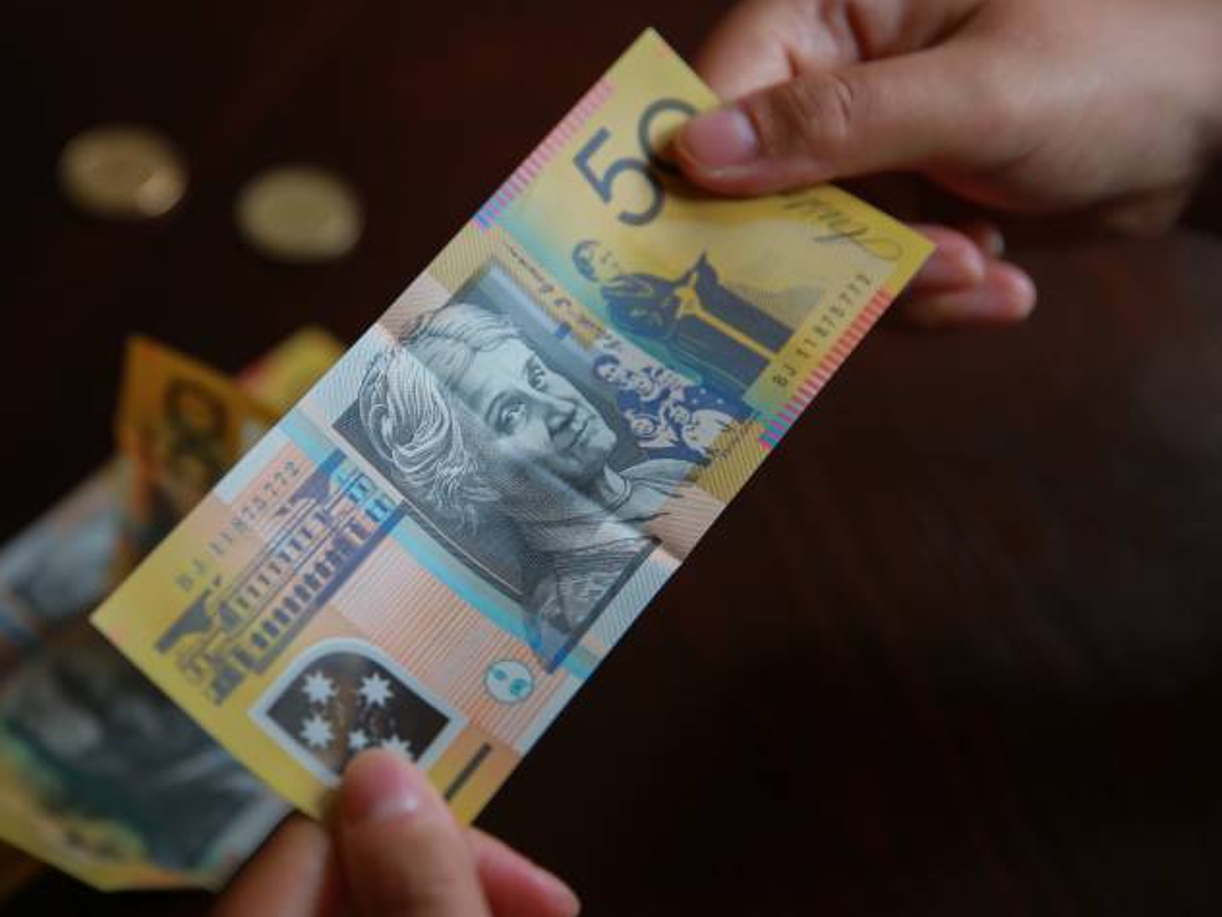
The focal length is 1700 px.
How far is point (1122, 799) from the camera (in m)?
0.28
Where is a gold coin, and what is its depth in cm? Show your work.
Pixel: (122, 173)
Endpoints: (57, 163), (184, 180)
Size in the image = sqrt((184 - 57)^2 + (180 - 163)^2) = 128 px
True size: about 2.5 cm
Depth = focal length * true size / size in the image = 1700 * 2.5 / 128 = 33.2 cm
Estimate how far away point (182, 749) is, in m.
0.29
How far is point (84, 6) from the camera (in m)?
0.35
